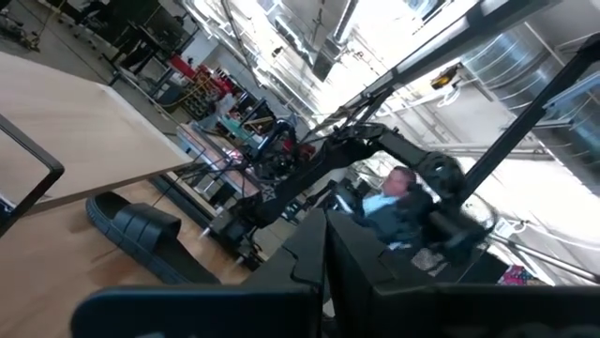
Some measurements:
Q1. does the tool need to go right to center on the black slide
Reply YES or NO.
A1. NO.

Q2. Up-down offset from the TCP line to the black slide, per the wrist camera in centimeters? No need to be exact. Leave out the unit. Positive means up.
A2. -18

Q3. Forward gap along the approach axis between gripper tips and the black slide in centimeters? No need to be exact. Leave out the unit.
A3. 31

